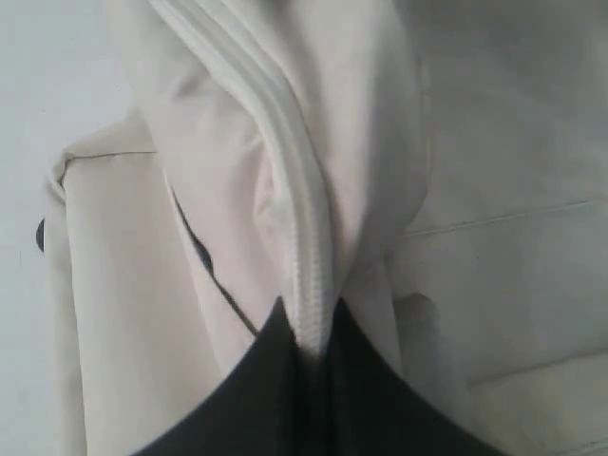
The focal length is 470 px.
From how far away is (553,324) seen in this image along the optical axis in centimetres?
22.0

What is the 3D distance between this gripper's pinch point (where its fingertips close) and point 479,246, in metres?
0.14

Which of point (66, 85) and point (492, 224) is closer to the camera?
point (492, 224)

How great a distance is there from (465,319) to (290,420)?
0.567ft

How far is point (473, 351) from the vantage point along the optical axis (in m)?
0.22

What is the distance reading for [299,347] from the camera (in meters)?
0.09

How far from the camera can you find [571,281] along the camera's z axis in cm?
22.6

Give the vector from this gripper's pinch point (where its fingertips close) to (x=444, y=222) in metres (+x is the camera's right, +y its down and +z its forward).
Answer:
(0.070, -0.024, 0.116)

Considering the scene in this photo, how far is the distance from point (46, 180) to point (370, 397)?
0.861 ft

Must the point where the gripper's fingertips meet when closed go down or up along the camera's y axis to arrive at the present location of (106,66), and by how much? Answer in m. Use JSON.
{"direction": "up", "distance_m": 0.136}

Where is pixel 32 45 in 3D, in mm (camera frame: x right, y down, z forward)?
(-196, -118, 345)

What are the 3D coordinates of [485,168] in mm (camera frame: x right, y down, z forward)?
(95, -20, 242)

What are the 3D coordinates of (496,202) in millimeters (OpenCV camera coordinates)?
(98, -2, 237)

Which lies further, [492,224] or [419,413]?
[492,224]

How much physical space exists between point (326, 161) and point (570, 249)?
178 mm

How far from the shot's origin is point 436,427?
0.07 meters

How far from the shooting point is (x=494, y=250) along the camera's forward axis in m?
0.23

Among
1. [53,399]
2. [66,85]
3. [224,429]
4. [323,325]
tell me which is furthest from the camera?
[66,85]

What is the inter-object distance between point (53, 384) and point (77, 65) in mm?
227

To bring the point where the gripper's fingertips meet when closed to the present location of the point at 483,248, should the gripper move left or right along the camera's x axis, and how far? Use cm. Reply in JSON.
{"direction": "right", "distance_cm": 8.7}

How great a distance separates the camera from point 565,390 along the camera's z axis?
20.5 cm

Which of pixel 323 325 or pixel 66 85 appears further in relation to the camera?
pixel 66 85

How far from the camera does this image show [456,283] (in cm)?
22.6

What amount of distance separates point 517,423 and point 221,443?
0.18 metres

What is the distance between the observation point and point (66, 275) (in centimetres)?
25.0

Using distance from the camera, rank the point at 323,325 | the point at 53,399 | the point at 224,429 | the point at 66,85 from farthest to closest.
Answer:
the point at 66,85 → the point at 53,399 → the point at 323,325 → the point at 224,429

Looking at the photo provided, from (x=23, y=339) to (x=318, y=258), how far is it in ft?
0.67
